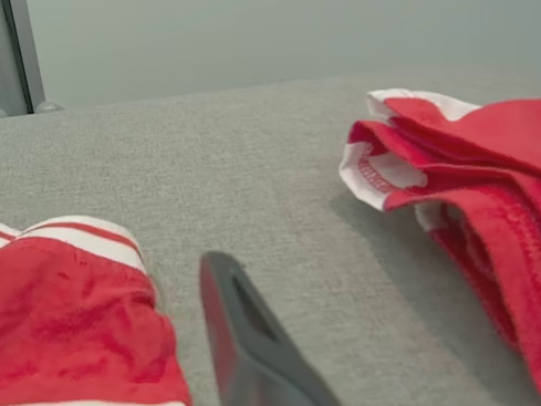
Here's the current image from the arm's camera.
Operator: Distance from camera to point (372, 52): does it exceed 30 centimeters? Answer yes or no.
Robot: Yes
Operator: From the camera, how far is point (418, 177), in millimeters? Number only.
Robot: 236
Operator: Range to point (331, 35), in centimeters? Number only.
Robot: 67.4
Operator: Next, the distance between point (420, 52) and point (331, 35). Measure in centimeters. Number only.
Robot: 10.9
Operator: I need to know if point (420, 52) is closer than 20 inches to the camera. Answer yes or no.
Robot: No
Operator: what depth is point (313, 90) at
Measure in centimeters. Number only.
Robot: 39.2
